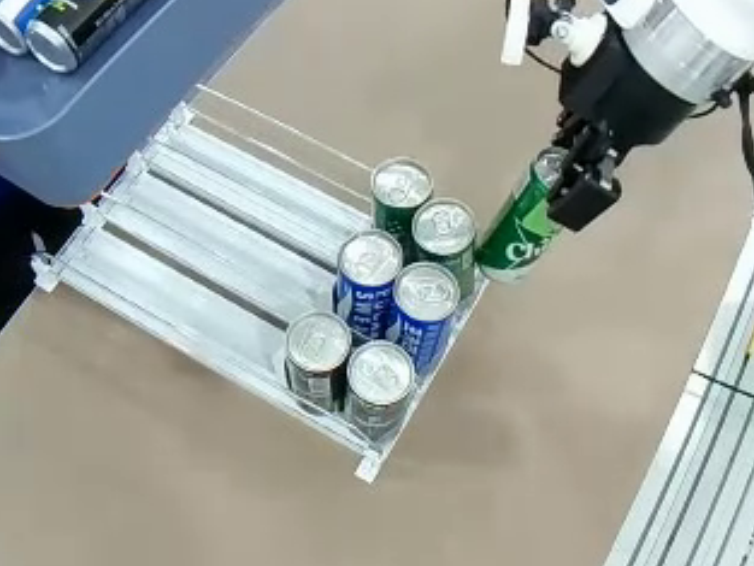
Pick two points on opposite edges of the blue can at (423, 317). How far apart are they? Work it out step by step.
Actual size ≈ 4.5 cm
Edge pixels: (393, 308), (448, 325)
Size in the image = √((448 - 393)² + (325 - 308)²) = 58 px
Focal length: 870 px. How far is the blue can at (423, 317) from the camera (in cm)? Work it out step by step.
Distance from the camera = focal length · actual size / size in the image = 870 · 4.5 / 58 = 67.5 cm
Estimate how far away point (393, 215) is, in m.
0.705
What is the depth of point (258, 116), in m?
0.894
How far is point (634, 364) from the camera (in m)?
0.820
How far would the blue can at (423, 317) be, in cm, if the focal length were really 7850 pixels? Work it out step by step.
Distance from the camera = focal length · actual size / size in the image = 7850 · 4.5 / 58 = 609.1 cm
